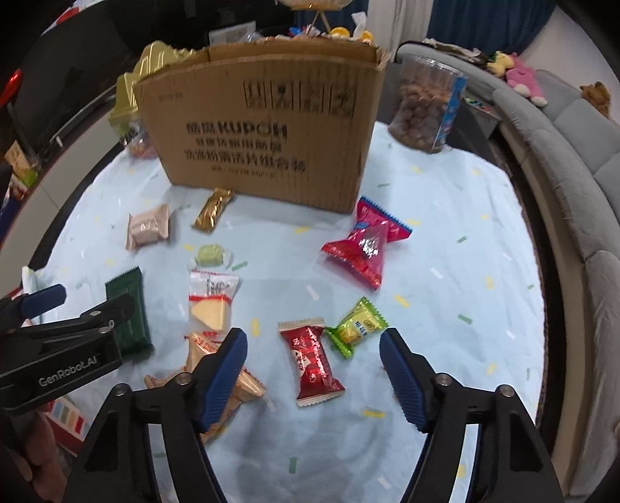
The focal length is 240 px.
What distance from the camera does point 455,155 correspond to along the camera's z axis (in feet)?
1.01

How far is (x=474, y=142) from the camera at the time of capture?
0.36 m

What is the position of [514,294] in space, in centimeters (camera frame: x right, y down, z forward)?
(22.5, 3.1, 19.5)

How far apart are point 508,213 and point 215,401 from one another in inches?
15.22

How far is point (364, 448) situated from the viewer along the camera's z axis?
5.39 inches

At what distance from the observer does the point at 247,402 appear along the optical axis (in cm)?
15.4

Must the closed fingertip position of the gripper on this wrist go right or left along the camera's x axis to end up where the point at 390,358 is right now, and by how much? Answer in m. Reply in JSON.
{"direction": "right", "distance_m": 0.034}

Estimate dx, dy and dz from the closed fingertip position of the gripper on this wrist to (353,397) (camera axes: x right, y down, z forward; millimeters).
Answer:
(29, 61, 28)

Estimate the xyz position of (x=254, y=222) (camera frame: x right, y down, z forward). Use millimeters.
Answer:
(-60, -44, 233)

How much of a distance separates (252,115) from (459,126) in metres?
0.48

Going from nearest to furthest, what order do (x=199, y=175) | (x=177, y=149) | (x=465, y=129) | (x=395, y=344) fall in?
(x=395, y=344)
(x=177, y=149)
(x=199, y=175)
(x=465, y=129)

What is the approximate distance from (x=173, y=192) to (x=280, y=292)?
199 millimetres

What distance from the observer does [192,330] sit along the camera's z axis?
178mm

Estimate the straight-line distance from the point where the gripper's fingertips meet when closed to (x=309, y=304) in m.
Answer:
0.07

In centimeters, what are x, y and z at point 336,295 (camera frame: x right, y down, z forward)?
(1.9, 2.4, 19.8)

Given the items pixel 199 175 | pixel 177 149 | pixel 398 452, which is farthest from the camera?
pixel 199 175

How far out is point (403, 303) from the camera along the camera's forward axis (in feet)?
0.64

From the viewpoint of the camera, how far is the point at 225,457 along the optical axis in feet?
0.42

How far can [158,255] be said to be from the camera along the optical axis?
0.701ft

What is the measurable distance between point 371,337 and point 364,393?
45 millimetres

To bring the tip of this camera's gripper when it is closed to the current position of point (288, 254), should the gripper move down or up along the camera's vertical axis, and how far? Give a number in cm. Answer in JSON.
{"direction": "up", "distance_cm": 4.7}

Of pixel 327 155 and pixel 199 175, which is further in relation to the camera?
pixel 199 175

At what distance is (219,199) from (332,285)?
15.1 cm

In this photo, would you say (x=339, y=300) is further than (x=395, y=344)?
Yes

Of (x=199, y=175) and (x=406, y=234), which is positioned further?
(x=199, y=175)

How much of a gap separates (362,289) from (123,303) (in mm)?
187

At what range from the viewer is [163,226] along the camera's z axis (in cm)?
21.1
